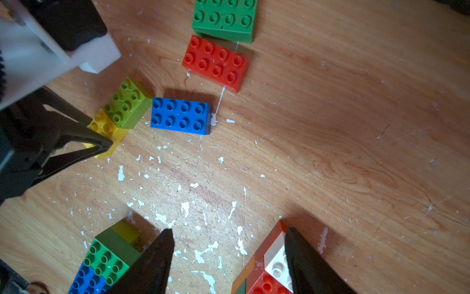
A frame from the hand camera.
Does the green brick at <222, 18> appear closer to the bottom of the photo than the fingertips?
no

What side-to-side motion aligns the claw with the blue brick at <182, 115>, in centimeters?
left by 5.5

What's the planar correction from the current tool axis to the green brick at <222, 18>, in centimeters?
left by 1.0; up by 11.9

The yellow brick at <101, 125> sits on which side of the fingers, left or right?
left

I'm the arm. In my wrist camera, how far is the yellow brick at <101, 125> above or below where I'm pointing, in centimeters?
up by 1.9

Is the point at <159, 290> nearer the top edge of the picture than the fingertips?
no

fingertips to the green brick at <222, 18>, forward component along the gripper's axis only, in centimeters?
13.8

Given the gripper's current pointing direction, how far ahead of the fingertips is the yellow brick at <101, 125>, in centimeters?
12.1

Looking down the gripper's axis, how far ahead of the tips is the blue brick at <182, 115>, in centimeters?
11.1

